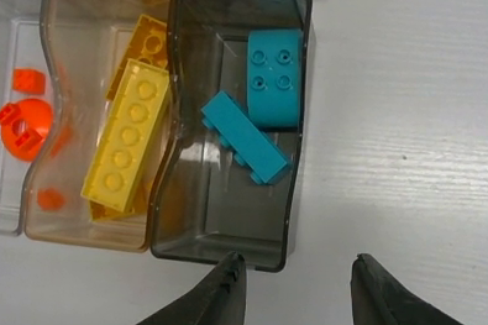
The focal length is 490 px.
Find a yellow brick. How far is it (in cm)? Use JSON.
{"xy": [140, 104], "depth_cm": 30.6}
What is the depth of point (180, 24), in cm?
28.8
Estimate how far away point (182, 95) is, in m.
0.301
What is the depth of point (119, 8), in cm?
32.3
